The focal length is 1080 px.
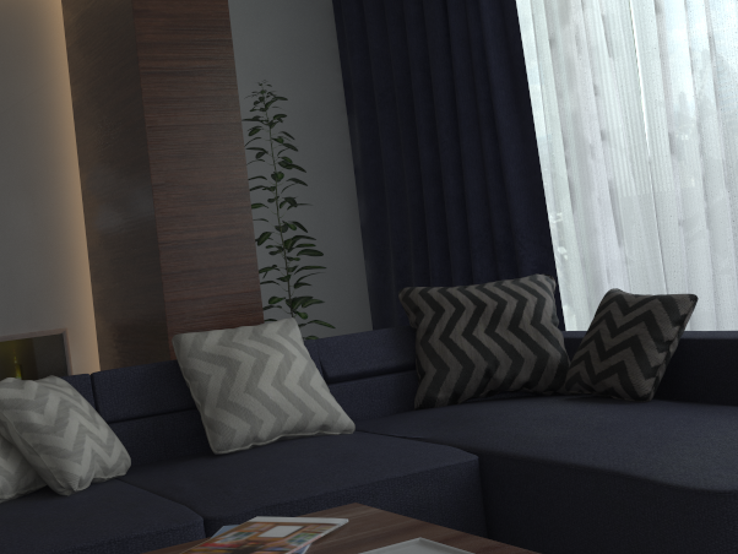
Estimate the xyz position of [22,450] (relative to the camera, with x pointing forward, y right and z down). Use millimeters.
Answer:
(2981, -959, 480)

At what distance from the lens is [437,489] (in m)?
2.97

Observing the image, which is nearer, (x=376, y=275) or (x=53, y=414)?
(x=53, y=414)

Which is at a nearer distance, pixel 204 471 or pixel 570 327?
pixel 204 471

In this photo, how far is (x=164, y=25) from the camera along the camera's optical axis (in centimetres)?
462

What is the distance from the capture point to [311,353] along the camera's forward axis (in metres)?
3.84

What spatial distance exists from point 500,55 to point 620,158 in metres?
0.85

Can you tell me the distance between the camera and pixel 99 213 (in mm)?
5223

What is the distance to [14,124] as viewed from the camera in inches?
213

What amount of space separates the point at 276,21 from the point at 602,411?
355 centimetres

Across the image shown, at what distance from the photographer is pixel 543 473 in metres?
2.88

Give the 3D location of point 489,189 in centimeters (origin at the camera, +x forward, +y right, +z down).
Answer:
(521, 58, -42)

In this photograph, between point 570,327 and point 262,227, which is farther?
point 262,227

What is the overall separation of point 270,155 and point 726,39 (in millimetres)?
2723

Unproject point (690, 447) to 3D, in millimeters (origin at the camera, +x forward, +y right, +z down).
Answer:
(2740, 788, 417)

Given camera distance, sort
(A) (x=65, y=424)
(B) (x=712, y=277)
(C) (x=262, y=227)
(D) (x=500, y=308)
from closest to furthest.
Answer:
(A) (x=65, y=424) → (D) (x=500, y=308) → (B) (x=712, y=277) → (C) (x=262, y=227)

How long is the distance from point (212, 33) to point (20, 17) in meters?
1.34

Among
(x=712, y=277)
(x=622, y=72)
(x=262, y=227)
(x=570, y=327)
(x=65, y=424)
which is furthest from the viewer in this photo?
(x=262, y=227)

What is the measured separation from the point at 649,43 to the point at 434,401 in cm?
171

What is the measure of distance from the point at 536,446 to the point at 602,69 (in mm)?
2148

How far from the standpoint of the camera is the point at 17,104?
5.42 m

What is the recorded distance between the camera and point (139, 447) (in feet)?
11.3

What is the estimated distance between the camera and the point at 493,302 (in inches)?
157
